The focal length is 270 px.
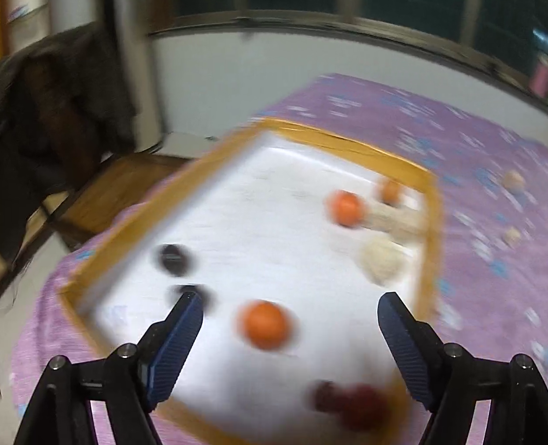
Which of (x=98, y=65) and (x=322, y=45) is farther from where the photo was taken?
(x=322, y=45)

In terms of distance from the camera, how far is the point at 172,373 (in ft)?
0.251

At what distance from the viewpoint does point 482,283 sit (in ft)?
0.676

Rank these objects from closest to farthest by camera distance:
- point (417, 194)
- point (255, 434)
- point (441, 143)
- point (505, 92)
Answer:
1. point (255, 434)
2. point (417, 194)
3. point (441, 143)
4. point (505, 92)

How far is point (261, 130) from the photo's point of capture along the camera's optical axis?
0.320m

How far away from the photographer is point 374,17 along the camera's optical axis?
1.031 m

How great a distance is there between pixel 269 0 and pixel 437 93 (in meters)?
1.112

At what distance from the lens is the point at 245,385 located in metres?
0.152

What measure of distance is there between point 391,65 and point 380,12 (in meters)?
0.327

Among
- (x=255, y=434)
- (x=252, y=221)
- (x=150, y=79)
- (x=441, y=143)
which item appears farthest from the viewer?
(x=150, y=79)

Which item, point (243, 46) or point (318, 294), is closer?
point (318, 294)

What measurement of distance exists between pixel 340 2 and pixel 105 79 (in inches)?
45.90

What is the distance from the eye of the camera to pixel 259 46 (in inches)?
49.96

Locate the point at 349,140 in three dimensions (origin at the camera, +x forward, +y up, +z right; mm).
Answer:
(304, 99, 89)

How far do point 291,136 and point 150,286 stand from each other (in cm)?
24.1

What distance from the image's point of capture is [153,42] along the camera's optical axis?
1.472 m

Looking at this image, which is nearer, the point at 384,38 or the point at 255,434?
the point at 255,434

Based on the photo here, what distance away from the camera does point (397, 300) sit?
96mm

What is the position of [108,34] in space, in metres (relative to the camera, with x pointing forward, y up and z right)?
(1.078, 1.086, -0.993)

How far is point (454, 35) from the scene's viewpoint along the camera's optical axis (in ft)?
2.865

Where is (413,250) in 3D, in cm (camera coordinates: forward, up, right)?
(23.5, -2.7, 13.3)

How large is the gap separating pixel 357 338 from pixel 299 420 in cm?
7.3
